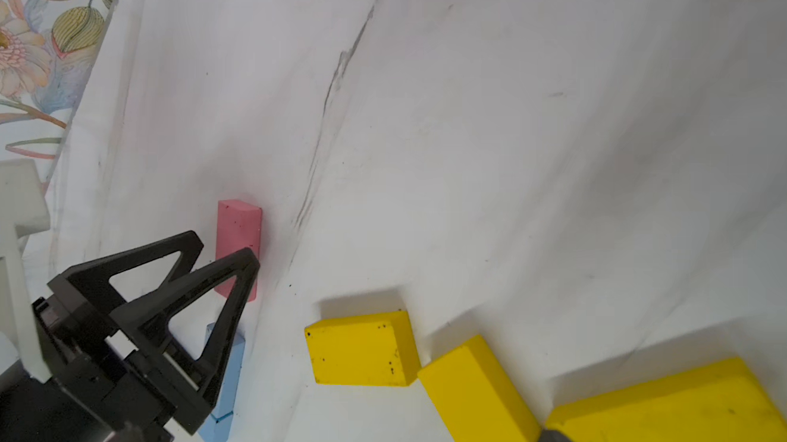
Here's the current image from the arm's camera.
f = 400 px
Tell me the width of the small yellow block located at <361, 350> in the real world.
(A) 12.0 cm
(B) 6.3 cm
(C) 3.3 cm
(D) 22.9 cm
Answer: C
Do you think the pink block located at <238, 216> or the small yellow block located at <361, 350> is closer to the camera?
(A) the pink block
(B) the small yellow block
Answer: B
